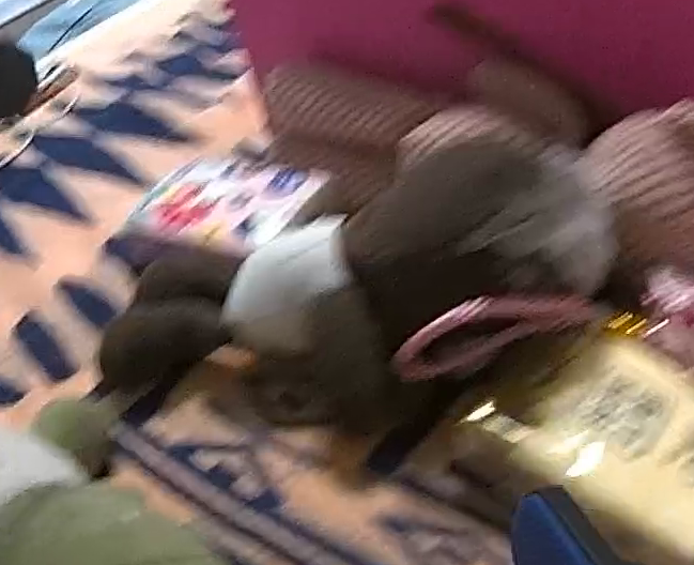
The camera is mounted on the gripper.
How far away does the spot at pixel (654, 318) sit from the point where this was shot? Answer in a sentence.
Seen from the camera, the spot at pixel (654, 318) lies at a depth of 17.7 centimetres.
Of the spot at pixel (351, 151) and the spot at pixel (325, 533), which one is farther from the camera? Answer in a sentence.
Comparing the spot at pixel (351, 151) and the spot at pixel (325, 533), the more distant object is the spot at pixel (351, 151).
Measure how far the spot at pixel (325, 533) and the spot at pixel (334, 466) are from each other. Answer in a sentence.
The estimated distance from the spot at pixel (334, 466) to the spot at pixel (325, 533) is 2.2 centimetres.
what depth is the spot at pixel (497, 517) at
Answer in a sentence.
The range from the camera to the spot at pixel (497, 517) is 16.6 centimetres.
Report the point-to-point distance between the spot at pixel (497, 517) and the spot at pixel (654, 318). Answer in a sentence.
The distance from the spot at pixel (497, 517) to the spot at pixel (654, 318) is 7.2 centimetres.
If I'm looking through this camera, how far away is the spot at pixel (586, 502)? Answer in a sentence.
In this image, the depth of the spot at pixel (586, 502) is roughly 14.4 centimetres.
